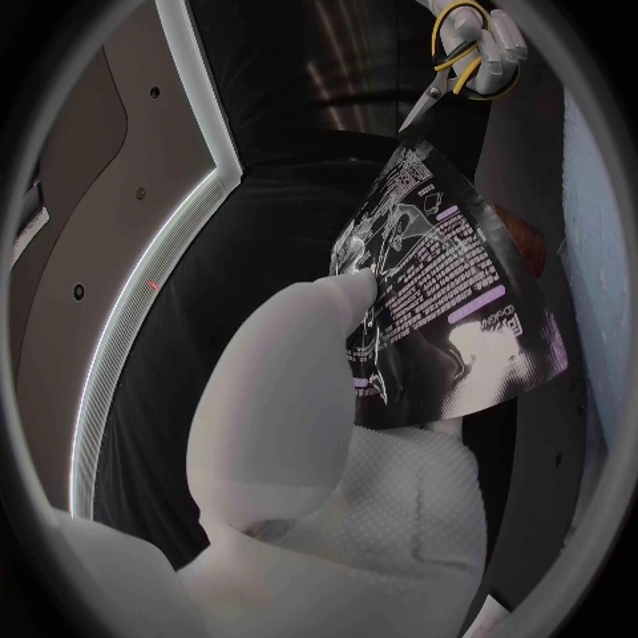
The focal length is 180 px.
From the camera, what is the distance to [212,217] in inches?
44.42

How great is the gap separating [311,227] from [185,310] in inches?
29.83

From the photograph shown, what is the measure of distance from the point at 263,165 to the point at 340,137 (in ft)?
2.052

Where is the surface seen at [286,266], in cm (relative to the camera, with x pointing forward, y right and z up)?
(77.4, -15.4, 18.7)

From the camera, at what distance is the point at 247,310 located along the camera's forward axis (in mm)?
725

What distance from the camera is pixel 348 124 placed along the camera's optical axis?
0.829 metres

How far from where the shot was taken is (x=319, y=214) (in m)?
0.873

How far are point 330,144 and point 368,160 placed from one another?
0.843 feet

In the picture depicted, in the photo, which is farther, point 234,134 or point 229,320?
point 234,134

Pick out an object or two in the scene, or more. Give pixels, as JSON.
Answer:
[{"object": "packet", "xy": [440, 305]}, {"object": "scissors", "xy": [456, 56]}]

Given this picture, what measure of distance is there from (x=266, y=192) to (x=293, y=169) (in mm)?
222

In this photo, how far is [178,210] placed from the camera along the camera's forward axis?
2.993ft

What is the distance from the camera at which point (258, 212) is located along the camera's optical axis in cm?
100.4

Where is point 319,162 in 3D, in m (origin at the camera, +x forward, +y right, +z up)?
(1.031, -0.012, 0.832)

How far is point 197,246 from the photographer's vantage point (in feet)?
3.353

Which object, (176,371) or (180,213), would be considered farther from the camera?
(180,213)

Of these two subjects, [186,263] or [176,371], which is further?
[186,263]

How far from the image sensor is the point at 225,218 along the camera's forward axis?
1.073m
